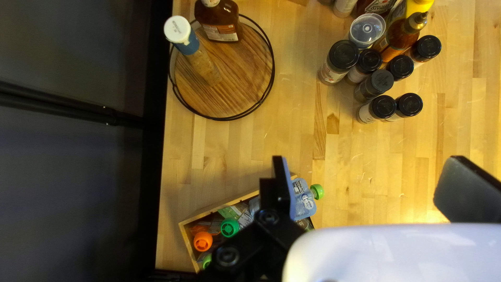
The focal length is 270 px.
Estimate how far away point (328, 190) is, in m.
0.624
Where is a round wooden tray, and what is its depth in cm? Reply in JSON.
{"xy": [225, 101], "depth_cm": 62.7}
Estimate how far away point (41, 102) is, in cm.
51.0
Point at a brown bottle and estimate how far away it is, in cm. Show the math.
Location: (216, 12)
Edge pixels: (197, 21), (239, 21)
Size in pixels = 239 − 197 = 42 px
True size ≈ 8.1 cm
Depth = focal length × true size / size in pixels = 270 × 8.1 / 42 = 52.1 cm
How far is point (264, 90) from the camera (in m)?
0.619
